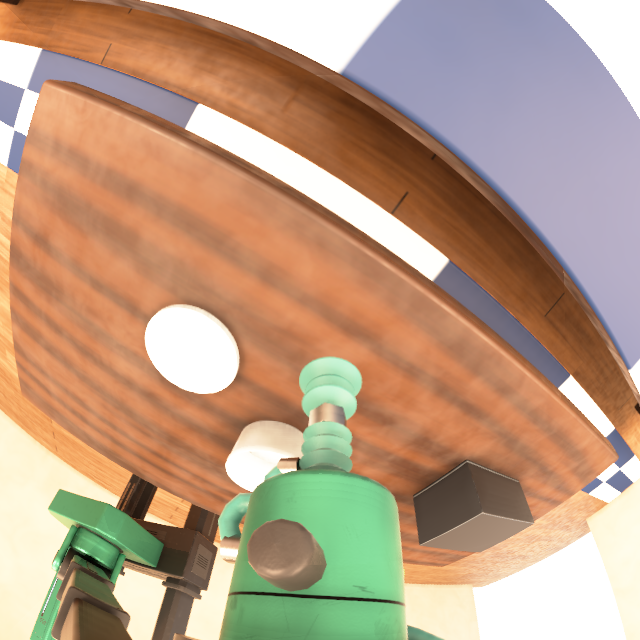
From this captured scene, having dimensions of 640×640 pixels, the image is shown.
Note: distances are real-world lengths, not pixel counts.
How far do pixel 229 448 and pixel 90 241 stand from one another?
1.078 ft

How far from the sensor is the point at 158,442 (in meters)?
0.425

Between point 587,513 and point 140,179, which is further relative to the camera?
point 587,513

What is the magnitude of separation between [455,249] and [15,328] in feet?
4.031

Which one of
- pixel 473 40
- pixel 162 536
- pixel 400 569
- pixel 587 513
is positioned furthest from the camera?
pixel 587 513

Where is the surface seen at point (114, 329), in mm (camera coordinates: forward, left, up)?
(324, 251, -12)

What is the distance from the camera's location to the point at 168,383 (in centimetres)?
35.8

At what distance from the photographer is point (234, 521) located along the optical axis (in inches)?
2.86

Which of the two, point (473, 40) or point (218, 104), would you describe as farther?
point (218, 104)

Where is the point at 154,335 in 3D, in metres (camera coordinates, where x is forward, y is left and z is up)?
(0.315, 0.185, -0.017)

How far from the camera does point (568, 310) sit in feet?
3.583

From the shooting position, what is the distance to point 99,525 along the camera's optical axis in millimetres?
539

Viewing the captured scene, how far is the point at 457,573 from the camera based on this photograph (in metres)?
2.934

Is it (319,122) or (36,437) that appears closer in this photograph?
(319,122)

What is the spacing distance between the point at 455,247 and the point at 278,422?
922 mm

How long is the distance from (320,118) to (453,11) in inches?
31.33

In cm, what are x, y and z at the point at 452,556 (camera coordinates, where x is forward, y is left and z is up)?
(63.3, -36.6, -65.3)

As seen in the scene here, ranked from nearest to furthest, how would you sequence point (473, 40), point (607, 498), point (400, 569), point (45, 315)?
1. point (400, 569)
2. point (473, 40)
3. point (45, 315)
4. point (607, 498)

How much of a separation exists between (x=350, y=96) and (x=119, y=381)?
973 mm

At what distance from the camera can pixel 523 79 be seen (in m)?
0.173

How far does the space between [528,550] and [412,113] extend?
16.041ft

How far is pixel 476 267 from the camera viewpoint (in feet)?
3.431

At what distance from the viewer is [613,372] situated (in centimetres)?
124.3
